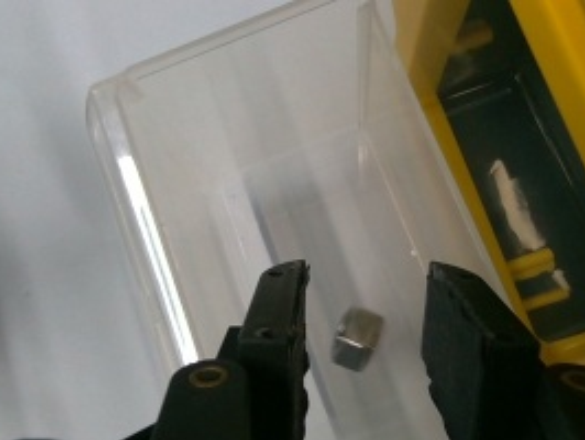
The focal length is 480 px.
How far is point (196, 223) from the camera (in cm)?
22.2
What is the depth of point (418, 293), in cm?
21.0
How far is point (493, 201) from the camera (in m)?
0.20
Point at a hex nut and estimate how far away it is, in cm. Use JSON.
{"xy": [357, 337], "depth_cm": 17.9}
